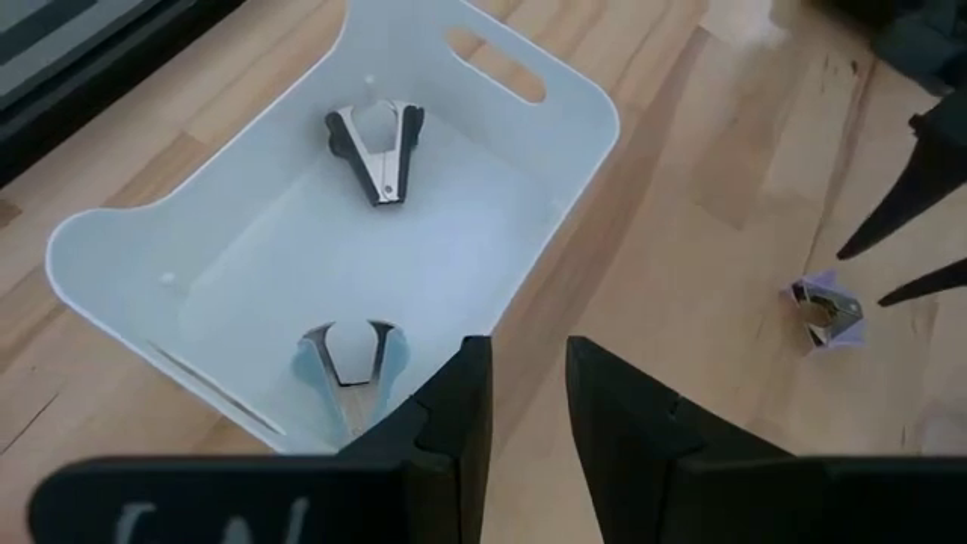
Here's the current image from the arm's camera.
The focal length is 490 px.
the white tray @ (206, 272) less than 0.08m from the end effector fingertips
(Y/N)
N
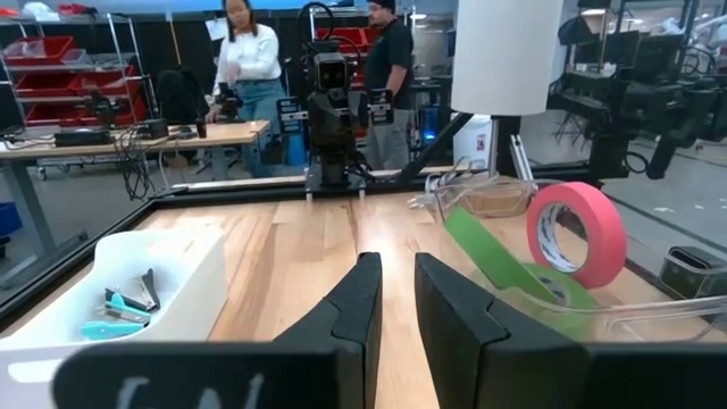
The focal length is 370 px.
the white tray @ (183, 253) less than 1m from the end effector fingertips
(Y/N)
Y
